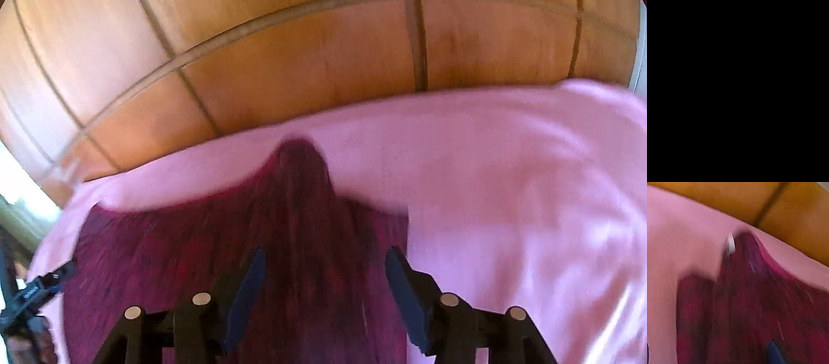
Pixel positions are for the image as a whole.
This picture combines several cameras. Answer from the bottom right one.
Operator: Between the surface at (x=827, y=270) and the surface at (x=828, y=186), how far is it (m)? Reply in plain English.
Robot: The vector from the surface at (x=828, y=186) to the surface at (x=827, y=270) has a length of 0.206 meters.
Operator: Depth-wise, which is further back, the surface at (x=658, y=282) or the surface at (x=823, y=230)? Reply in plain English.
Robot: Of the two, the surface at (x=658, y=282) and the surface at (x=823, y=230), the farther is the surface at (x=823, y=230).
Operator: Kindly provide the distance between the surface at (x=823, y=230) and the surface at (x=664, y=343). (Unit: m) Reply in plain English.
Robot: The distance separating the surface at (x=823, y=230) and the surface at (x=664, y=343) is roughly 0.453 meters.
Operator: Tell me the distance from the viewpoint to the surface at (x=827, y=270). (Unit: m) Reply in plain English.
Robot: The z-distance from the camera to the surface at (x=827, y=270) is 0.513 meters.
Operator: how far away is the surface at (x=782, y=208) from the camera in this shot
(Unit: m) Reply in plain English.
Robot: The camera's distance to the surface at (x=782, y=208) comes out to 0.449 meters.
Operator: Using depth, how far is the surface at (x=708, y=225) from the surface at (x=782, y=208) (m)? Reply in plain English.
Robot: The distance from the surface at (x=708, y=225) to the surface at (x=782, y=208) is 0.190 meters.
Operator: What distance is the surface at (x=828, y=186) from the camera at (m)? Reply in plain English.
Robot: The picture puts the surface at (x=828, y=186) at a depth of 0.410 meters.
